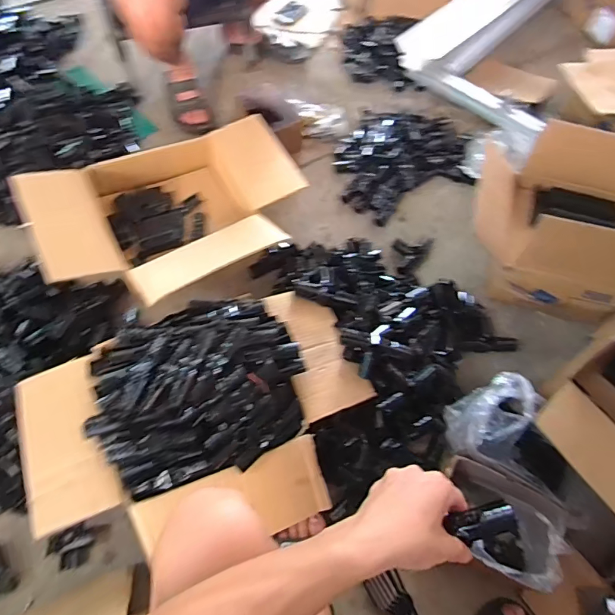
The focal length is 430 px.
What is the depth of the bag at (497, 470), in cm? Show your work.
Edge pixels: (500, 372), (548, 592)
True size ≈ 40.7 cm
Apparent size = √((548 - 500)² + (592 - 372)²) = 225 px
Distance = focal length · true size / apparent size = 430 · 40.7 / 225 = 77.8 cm
